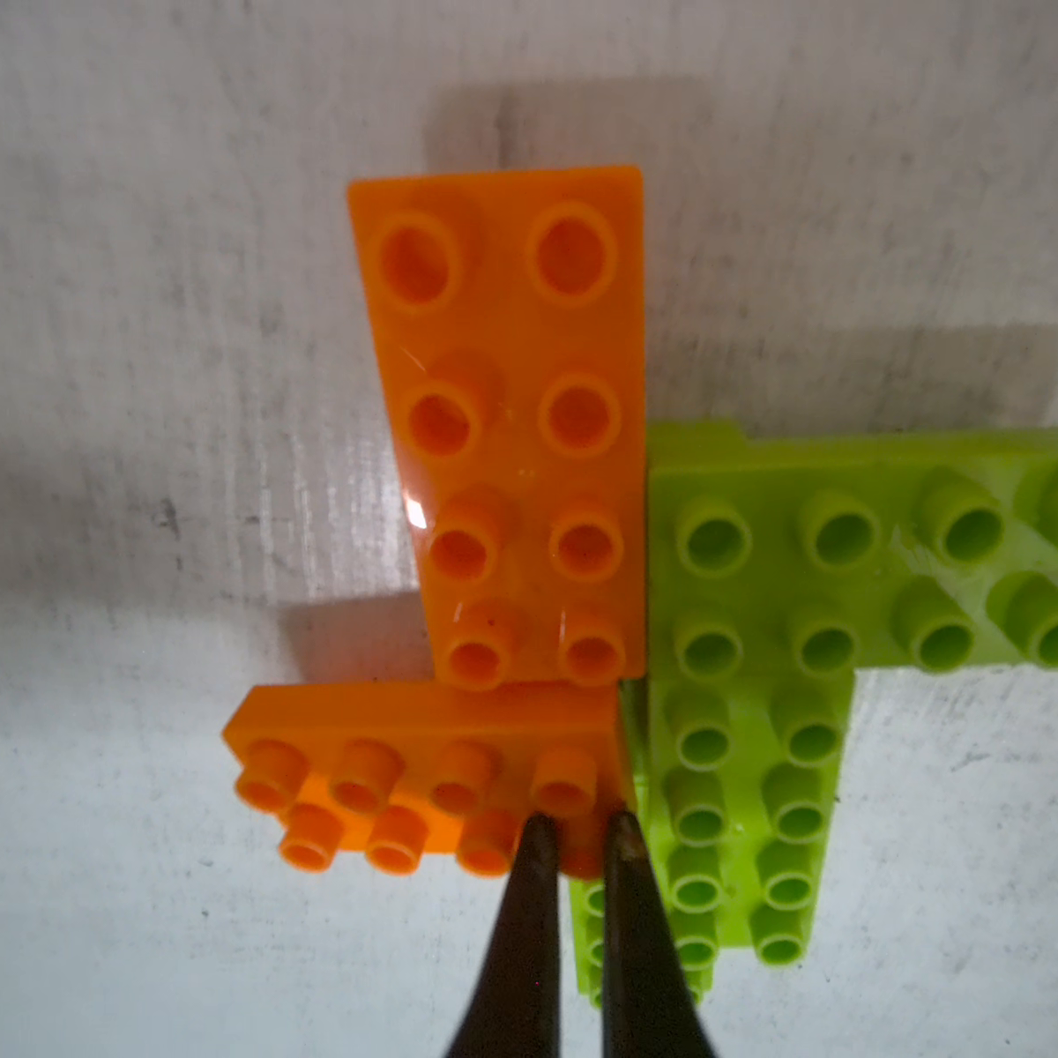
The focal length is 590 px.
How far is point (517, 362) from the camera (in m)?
0.070
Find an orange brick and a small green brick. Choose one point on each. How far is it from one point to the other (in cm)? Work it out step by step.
Orange brick: at (465, 368), depth ~ 7.0 cm
Small green brick: at (836, 556), depth ~ 7.6 cm
Difference in the image plane ~ 5.1 cm
Depth difference = 7.6 - 7.0 = 0.6 cm
Total distance = sqrt(difference in the image plane**2 + depth difference**2) = sqrt(5.1**2 + 0.6**2) = 5.1 cm
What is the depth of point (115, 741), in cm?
11.9
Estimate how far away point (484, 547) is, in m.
0.081
